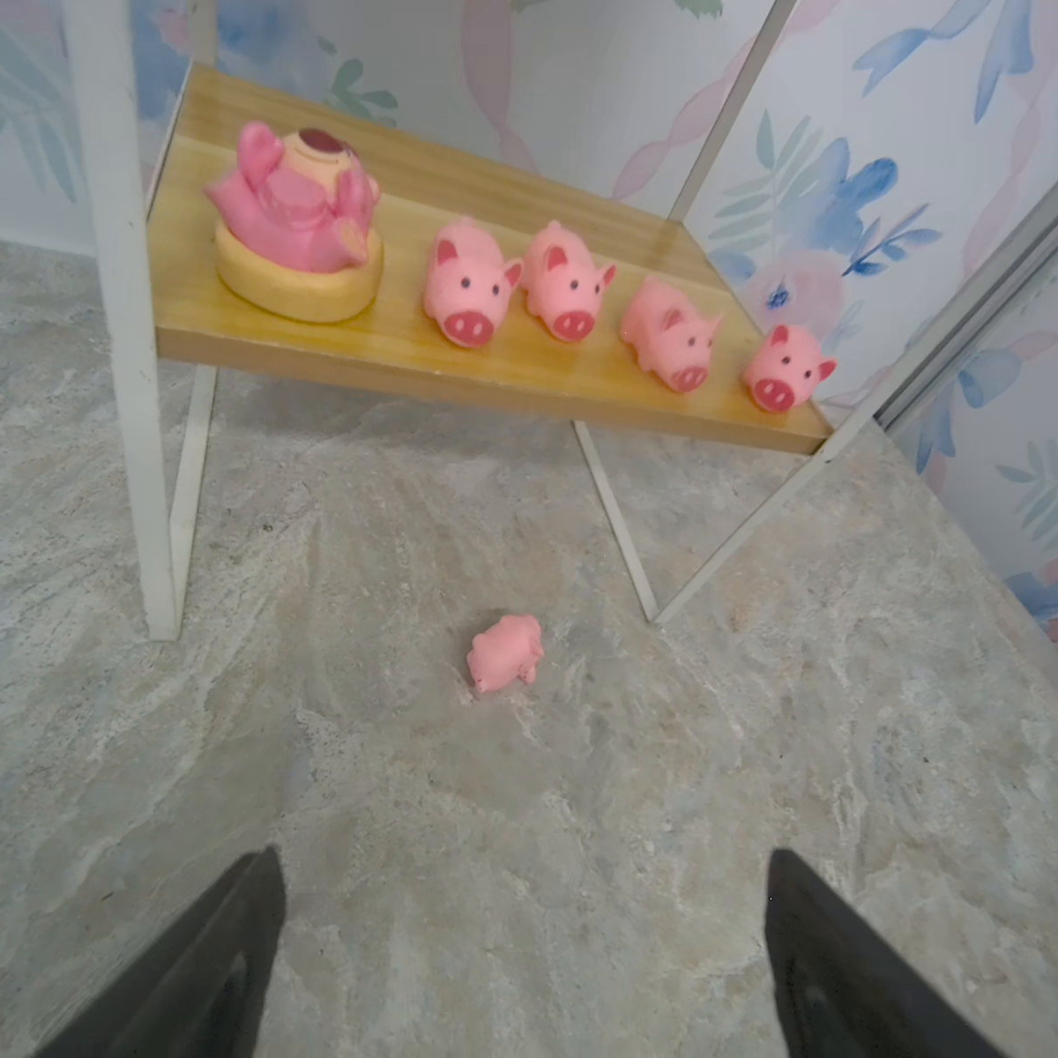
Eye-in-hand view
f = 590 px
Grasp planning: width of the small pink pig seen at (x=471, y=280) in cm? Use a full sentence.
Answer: The real width of the small pink pig seen at (x=471, y=280) is roughly 3 cm.
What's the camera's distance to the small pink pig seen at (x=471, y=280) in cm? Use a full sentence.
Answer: The depth of the small pink pig seen at (x=471, y=280) is 20 cm.
